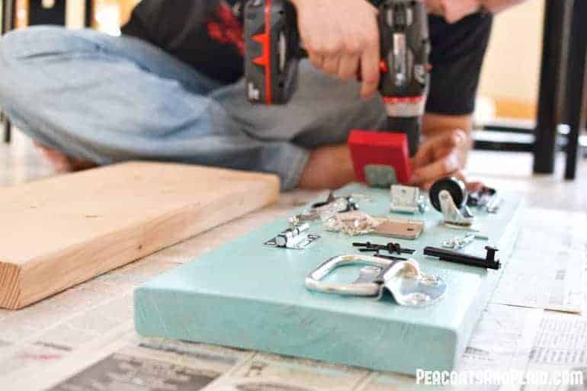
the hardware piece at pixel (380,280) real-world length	111mm
